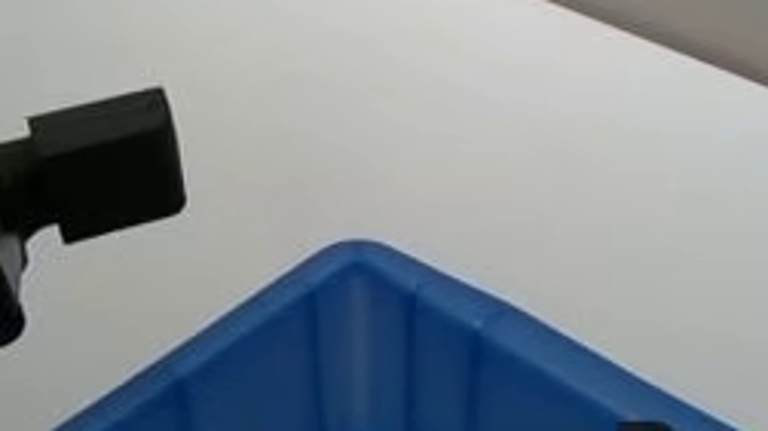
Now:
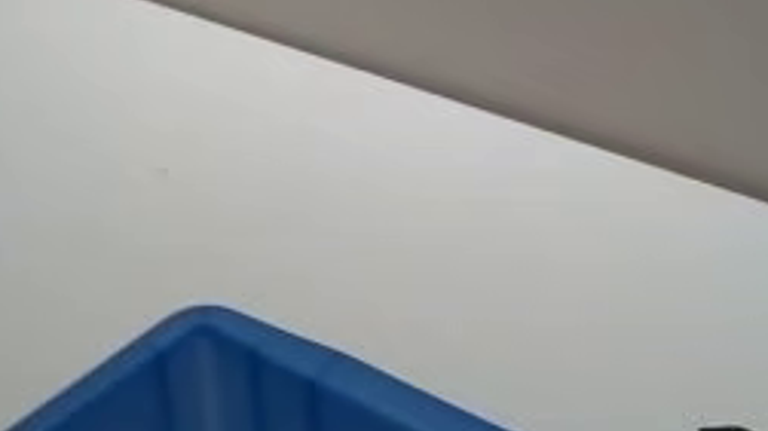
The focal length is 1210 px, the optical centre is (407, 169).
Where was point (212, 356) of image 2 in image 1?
[366, 295]
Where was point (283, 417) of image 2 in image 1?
[437, 366]
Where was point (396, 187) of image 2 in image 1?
[546, 116]
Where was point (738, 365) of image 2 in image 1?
out of view
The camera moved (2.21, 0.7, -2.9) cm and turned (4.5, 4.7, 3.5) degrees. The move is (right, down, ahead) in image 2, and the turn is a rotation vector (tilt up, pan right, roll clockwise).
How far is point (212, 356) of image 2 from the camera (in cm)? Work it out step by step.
Same point in image 1: (366, 295)
Lens distortion: small
With the camera's turn undone = (366, 295) rotated by (-4.5, -4.7, -3.5) degrees = (276, 398)
Disparity in x = 276 - 212 = 64 px
Pixels from centre = 276 - 407 = -131 px
Depth = (focal length * move right - pixels from centre * move ahead) / disparity = (1210 * 2.21 - (-131) * (-2.9)) / 64 = (2674.1 - 379.9) / 64 = 2294.2 / 64 = 35.8 cm
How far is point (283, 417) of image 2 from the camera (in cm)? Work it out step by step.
Same point in image 1: (437, 366)
Lens distortion: small
With the camera's turn undone = (437, 366) rotated by (-4.5, -4.7, -3.5) degrees = (352, 466)
Disparity in x = 352 - 283 = 69 px
Pixels from centre = 352 - 407 = -55 px
Depth = (focal length * move right - pixels from centre * move ahead) / disparity = (1210 * 2.21 - (-55) * (-2.9)) / 69 = (2674.1 - 159.5) / 69 = 2514.6 / 69 = 36.4 cm
